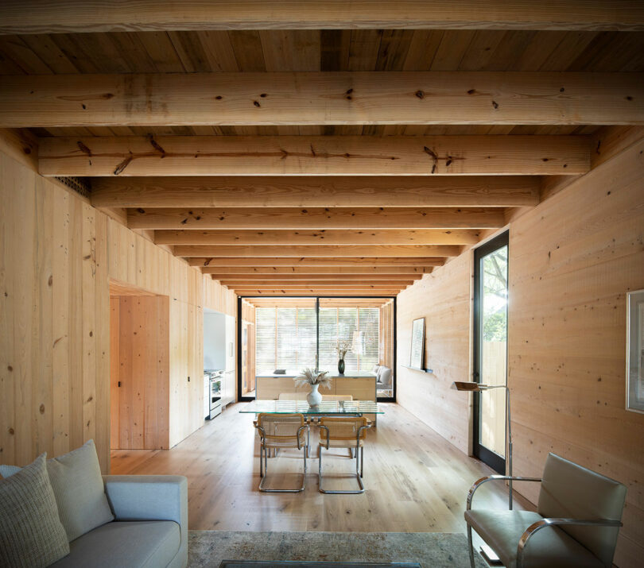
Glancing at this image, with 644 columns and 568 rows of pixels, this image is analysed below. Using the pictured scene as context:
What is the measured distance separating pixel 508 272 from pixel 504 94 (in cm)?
249

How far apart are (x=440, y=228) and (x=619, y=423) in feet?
7.74

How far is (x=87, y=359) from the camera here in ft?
12.2

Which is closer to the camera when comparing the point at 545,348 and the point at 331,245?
the point at 545,348

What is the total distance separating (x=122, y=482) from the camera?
8.59 feet

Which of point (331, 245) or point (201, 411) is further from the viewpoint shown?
point (201, 411)

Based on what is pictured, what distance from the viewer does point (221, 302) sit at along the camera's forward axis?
8.62 meters

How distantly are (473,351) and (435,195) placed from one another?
8.17ft

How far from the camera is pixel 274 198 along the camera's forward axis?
3.69 metres

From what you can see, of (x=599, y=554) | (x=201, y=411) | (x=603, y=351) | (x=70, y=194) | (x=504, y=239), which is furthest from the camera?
(x=201, y=411)

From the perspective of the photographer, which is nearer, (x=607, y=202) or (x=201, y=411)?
(x=607, y=202)

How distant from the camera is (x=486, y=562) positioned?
2881 mm

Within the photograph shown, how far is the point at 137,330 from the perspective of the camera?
19.0 feet

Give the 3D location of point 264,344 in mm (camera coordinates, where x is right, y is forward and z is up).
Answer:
(-1418, 10719, -1486)

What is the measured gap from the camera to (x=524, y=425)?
12.9ft

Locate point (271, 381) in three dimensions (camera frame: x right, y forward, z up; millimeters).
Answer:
(-849, 7332, -1645)

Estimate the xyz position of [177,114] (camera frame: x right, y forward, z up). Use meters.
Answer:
(-0.77, 2.33, 0.91)

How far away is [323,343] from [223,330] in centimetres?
262

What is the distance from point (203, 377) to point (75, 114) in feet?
18.3

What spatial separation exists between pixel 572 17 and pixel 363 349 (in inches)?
373

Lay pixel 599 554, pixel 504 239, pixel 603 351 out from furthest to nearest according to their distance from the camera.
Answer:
pixel 504 239
pixel 603 351
pixel 599 554

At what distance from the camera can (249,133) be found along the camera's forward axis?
9.77 ft

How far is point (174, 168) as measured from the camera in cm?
304
